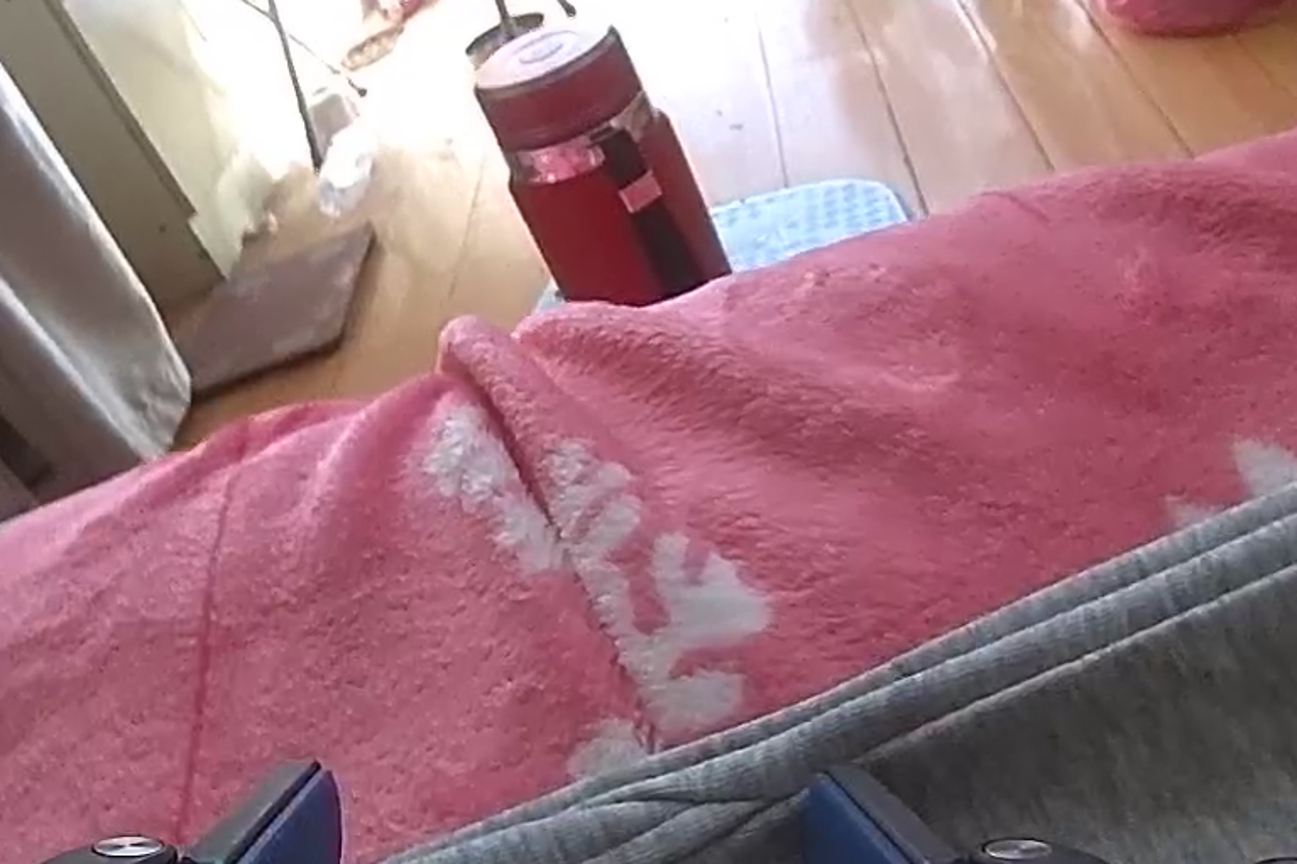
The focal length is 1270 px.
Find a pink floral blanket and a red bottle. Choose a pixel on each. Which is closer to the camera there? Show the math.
Pink floral blanket: pixel (602, 538), depth: about 21.4 cm
Red bottle: pixel (612, 210), depth: about 52.8 cm
Comparison: 21.4 < 52.8
Closer to the camera: pink floral blanket
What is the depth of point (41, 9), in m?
1.411
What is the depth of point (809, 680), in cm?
17.9
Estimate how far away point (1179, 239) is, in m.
0.219
